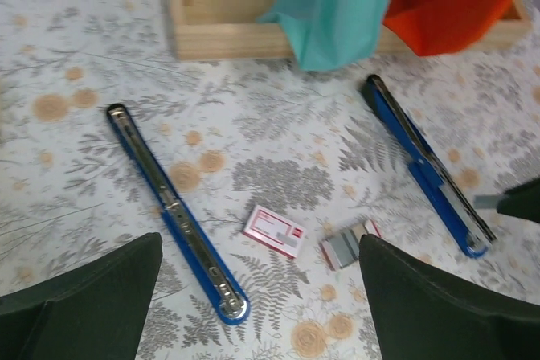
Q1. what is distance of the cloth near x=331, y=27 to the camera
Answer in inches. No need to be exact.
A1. approximately 16 in

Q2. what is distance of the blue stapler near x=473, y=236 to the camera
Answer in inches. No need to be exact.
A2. approximately 18 in

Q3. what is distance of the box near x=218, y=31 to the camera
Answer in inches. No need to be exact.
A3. approximately 17 in

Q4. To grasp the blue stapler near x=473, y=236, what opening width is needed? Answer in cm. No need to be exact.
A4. approximately 4 cm

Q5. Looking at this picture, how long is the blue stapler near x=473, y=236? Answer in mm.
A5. approximately 280 mm

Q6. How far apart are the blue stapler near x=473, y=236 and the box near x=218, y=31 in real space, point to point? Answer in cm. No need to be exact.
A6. approximately 43 cm

